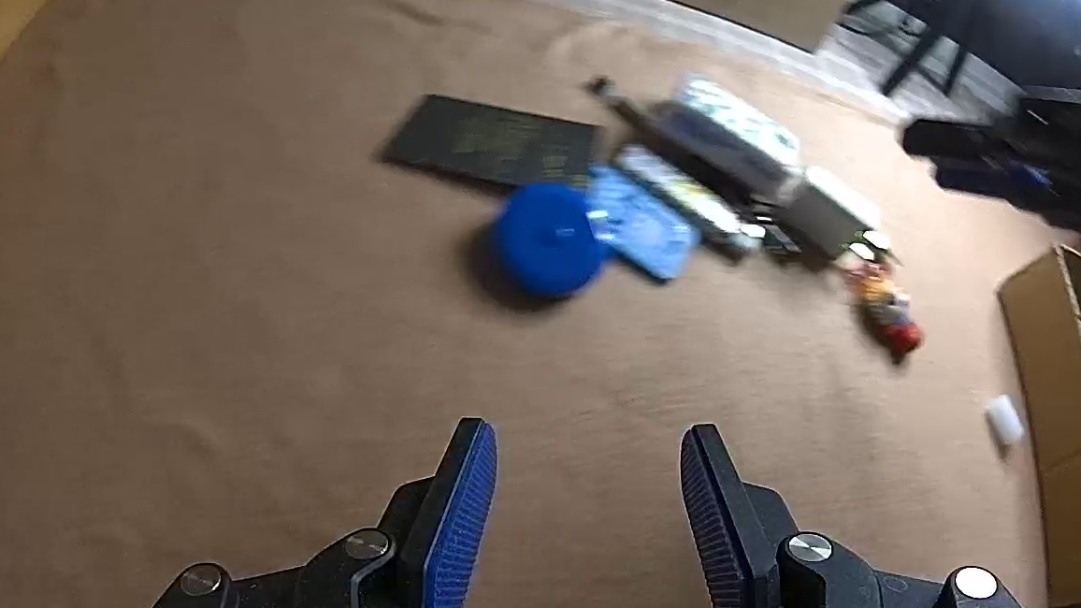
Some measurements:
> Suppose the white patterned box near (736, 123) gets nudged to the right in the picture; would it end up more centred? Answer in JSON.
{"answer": "no"}
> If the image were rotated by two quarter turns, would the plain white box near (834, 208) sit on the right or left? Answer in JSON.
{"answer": "left"}
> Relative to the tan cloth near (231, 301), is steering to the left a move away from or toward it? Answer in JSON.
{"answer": "toward"}
